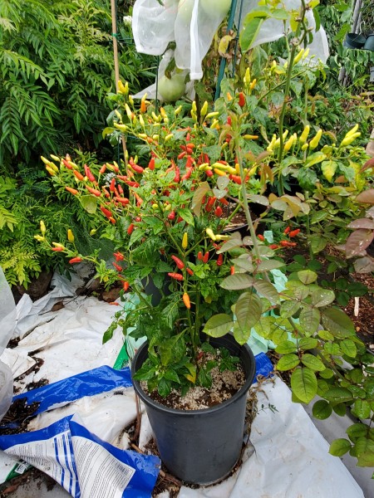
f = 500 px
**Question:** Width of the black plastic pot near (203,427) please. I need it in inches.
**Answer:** Something like 10.5 inches.

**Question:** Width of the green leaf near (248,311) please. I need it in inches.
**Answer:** Something like 1.6 inches.

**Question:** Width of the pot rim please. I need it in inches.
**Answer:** Something like 9.5 inches.

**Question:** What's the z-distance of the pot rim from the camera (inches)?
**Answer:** The pot rim sits about 40.4 inches away.

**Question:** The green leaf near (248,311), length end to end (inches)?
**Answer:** About 3.0 inches.

